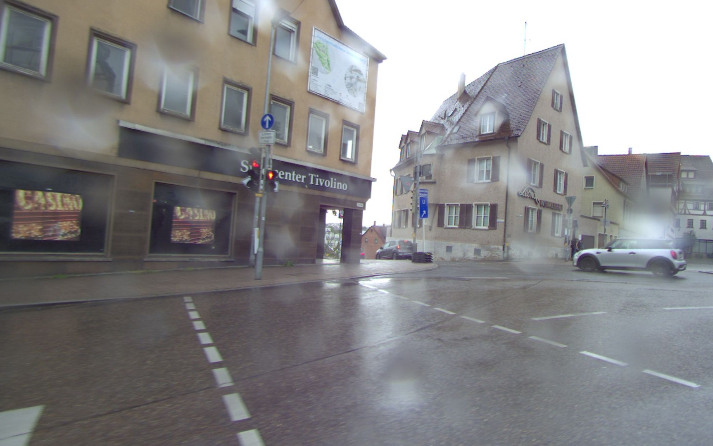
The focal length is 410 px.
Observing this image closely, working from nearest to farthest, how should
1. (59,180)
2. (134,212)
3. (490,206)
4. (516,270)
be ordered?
(134,212)
(516,270)
(59,180)
(490,206)

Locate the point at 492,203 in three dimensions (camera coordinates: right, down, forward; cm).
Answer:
(939, -128, 2764)

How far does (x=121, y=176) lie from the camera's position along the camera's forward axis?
443 inches

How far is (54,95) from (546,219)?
2922cm

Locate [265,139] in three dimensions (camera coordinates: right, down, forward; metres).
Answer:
(-2.28, -2.01, 10.36)

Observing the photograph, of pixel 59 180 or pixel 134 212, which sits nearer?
pixel 134 212

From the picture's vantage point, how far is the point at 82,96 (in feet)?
34.5

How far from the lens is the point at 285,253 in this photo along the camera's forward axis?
49.8ft

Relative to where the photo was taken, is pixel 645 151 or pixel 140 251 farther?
pixel 645 151

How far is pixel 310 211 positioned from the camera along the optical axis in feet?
52.7

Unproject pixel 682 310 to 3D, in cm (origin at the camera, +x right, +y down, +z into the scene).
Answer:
(575, 148, 696)

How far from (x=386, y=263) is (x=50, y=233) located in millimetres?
9918

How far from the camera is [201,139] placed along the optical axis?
12.5m

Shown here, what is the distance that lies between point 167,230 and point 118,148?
257cm

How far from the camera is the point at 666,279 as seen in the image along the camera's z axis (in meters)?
12.2

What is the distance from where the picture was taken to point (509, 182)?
2673 centimetres

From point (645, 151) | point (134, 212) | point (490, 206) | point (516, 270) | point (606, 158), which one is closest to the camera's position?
point (134, 212)

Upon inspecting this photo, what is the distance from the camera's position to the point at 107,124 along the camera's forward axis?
35.8 ft

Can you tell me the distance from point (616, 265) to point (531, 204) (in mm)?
13113

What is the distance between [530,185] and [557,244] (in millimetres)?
6274

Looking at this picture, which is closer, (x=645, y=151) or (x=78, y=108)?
(x=78, y=108)

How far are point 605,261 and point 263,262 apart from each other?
1343cm

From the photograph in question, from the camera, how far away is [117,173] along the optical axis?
11.1 metres
